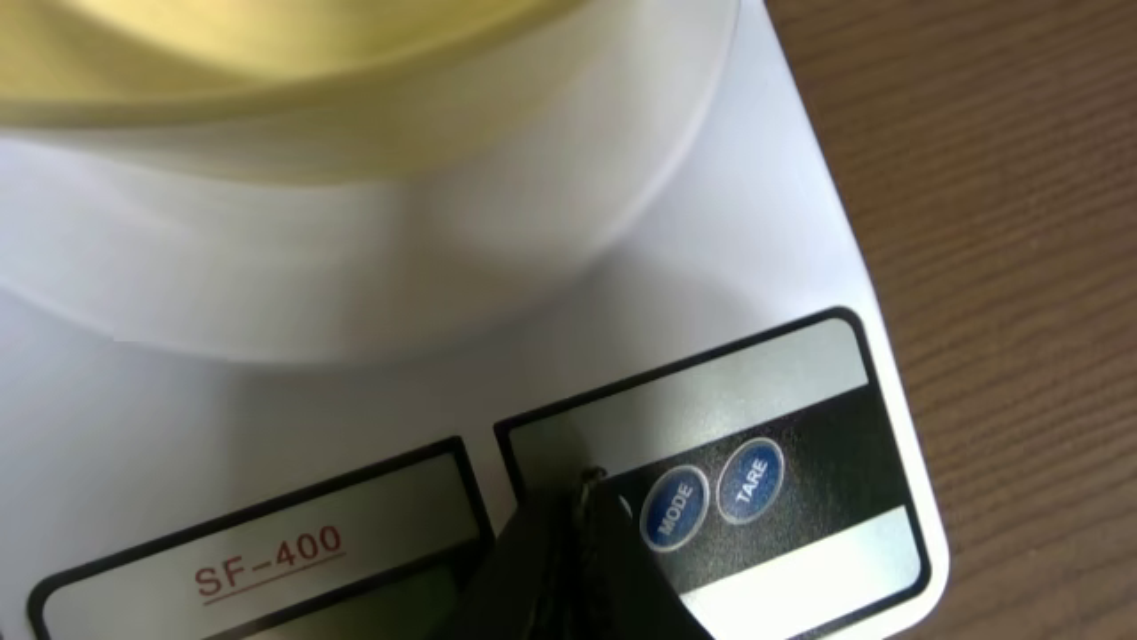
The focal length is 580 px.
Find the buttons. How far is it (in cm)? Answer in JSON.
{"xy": [752, 480], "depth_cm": 10.1}
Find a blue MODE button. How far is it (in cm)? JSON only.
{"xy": [675, 509], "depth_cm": 9.9}
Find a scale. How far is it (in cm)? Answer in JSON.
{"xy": [793, 196], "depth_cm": 10.5}
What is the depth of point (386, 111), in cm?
8.8
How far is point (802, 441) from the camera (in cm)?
10.2
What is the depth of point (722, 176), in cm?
10.3
